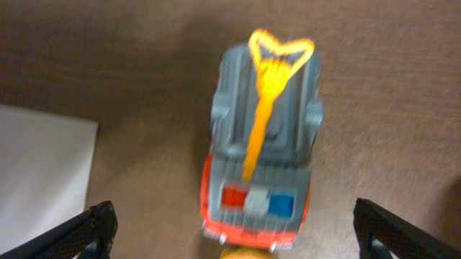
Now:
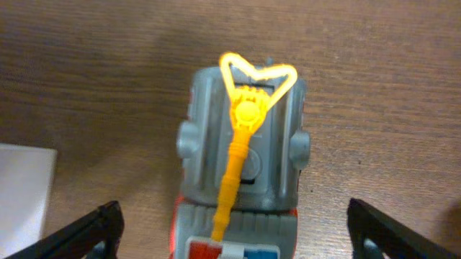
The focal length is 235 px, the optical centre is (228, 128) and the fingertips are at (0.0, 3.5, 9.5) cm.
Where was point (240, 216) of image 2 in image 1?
[263, 169]
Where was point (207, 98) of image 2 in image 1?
[237, 70]
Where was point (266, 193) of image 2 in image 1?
[285, 148]
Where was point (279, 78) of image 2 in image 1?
[298, 52]
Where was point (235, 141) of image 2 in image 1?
[261, 104]
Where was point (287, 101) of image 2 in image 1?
[304, 74]
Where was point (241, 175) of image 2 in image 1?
[265, 133]
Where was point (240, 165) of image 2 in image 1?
[265, 123]
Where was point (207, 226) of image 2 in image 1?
[236, 175]
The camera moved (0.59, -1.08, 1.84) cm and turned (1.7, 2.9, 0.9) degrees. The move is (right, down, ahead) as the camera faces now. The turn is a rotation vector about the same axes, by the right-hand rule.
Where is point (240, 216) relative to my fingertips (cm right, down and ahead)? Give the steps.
Match in image 1: (263, 169)
Lens distortion: small
With the camera's turn undone = (263, 169) rotated by (-1.7, -2.9, -0.9) degrees = (252, 175)
Disparity in y = 175 − 216 = -41 px
Pixels from centre = 175 − 128 = 47 px
Depth = (focal length × move down − pixels from centre × move ahead) / disparity = (235 × (-1.08) − 47 × 1.84) / (-41) = (-253.8 − 86.48) / (-41) = -340.28 / (-41) = 8.3 cm
Right of the camera = (x − centre x) × depth / focal length = (240 − 228) × 8.3 / 235 = 0.4 cm
Down from the camera = (y − centre y) × depth / focal length = (216 − 128) × 8.3 / 235 = 3.1 cm
From the fingertips = (right, down, depth) − fingertips = (0.4, 3.1, 8.3) − (0.0, 3.5, 9.5) = (0.4, -0.4, -1.2) cm
Between the fingers? yes
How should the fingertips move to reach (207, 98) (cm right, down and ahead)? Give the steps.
Match in image 1: (237, 70)
Lens distortion: small
With the camera's turn undone = (237, 70) rotated by (-1.7, -2.9, -0.9) degrees = (224, 77)
Disparity in y = 77 − 98 = -21 px
Pixels from centre = 77 − 128 = -51 px
Depth = (focal length × move down − pixels from centre × move ahead) / disparity = (235 × (-1.08) − (-51) × 1.84) / (-21) = (-253.8 − (-93.84)) / (-21) = -159.96 / (-21) = 7.6 cm
Right of the camera = (x − centre x) × depth / focal length = (207 − 228) × 7.6 / 235 = -0.7 cm
Down from the camera = (y − centre y) × depth / focal length = (98 − 128) × 7.6 / 235 = -1.0 cm
From the fingertips = (right, down, depth) − fingertips = (-0.7, -1.0, 7.6) − (0.0, 3.5, 9.5) = (-0.7, -4.5, -1.9) cm
Between the fingers? no
